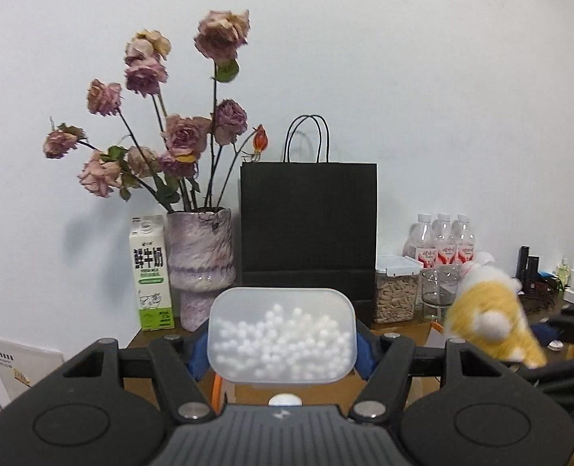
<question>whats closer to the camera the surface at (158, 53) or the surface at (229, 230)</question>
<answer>surface at (158, 53)</answer>
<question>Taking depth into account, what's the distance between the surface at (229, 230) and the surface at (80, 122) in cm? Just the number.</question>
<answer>48.3</answer>
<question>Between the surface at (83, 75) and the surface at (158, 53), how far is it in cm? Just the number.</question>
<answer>37.4</answer>
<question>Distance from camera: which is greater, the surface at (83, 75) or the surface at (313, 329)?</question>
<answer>surface at (83, 75)</answer>
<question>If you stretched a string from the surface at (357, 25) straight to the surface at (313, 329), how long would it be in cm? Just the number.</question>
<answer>75.3</answer>
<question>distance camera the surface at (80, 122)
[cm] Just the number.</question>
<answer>57.8</answer>
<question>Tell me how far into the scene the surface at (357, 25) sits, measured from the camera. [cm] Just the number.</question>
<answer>60.0</answer>
